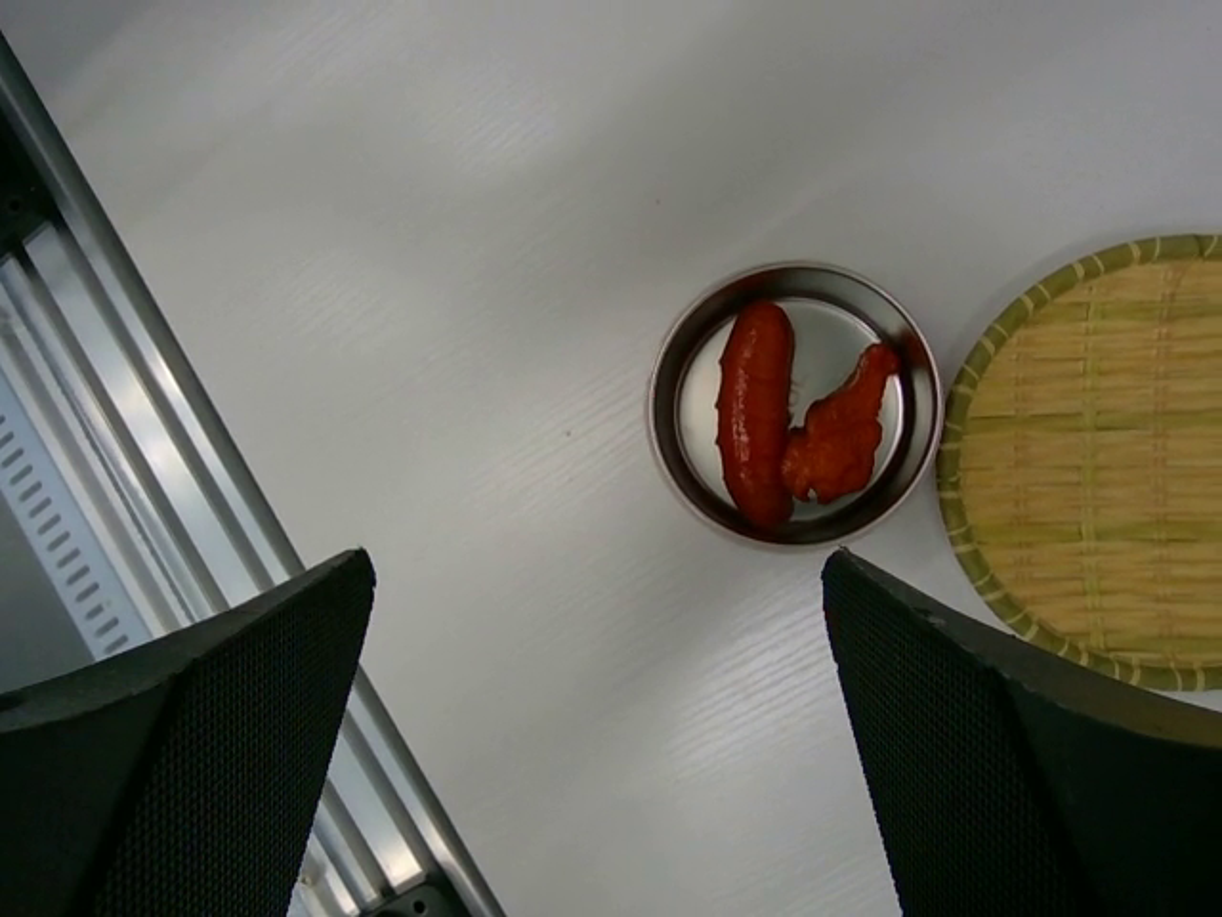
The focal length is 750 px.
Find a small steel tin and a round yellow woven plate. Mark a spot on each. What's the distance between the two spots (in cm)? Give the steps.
Small steel tin: at (837, 310), depth ~ 32.0 cm
Round yellow woven plate: at (1079, 459), depth ~ 30.7 cm
Difference across the image ~ 11.6 cm
Depth difference = 32.0 - 30.7 = 1.3 cm
Distance = sqrt(difference across the image**2 + depth difference**2) = sqrt(11.6**2 + 1.3**2) = 11.7 cm
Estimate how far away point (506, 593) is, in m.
0.365
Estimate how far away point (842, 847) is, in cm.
33.8
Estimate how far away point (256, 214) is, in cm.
38.4
